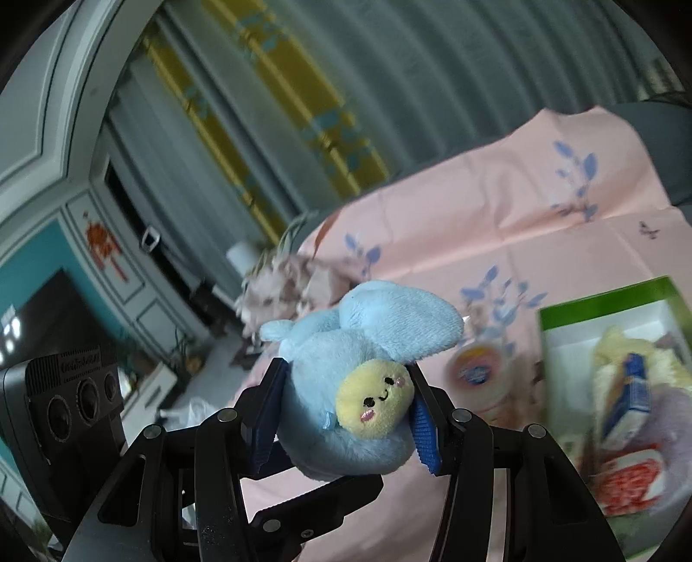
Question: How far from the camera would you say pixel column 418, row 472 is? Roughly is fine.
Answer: Roughly 23 centimetres

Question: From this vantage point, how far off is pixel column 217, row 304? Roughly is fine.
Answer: Roughly 117 centimetres

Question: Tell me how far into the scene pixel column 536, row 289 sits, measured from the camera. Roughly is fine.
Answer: Roughly 32 centimetres

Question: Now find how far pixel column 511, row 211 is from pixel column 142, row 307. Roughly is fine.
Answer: Roughly 226 centimetres

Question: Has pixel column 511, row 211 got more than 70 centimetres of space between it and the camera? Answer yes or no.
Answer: No

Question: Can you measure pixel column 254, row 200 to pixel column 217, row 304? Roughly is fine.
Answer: Roughly 52 centimetres

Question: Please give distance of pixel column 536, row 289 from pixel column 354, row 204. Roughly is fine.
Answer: Roughly 50 centimetres

